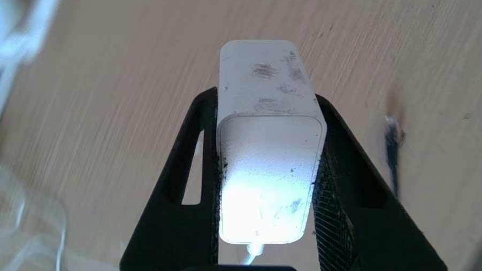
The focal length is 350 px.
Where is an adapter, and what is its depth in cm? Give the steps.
Location: (270, 150)
Opposite edges: (216, 142), (323, 142)
Apparent size = 323 - 216 = 107 px
True size: about 2.9 cm
Distance from the camera = focal length * true size / apparent size = 350 * 2.9 / 107 = 9.5 cm
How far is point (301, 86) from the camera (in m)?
0.102
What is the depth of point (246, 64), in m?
0.112
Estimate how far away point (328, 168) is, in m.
0.092
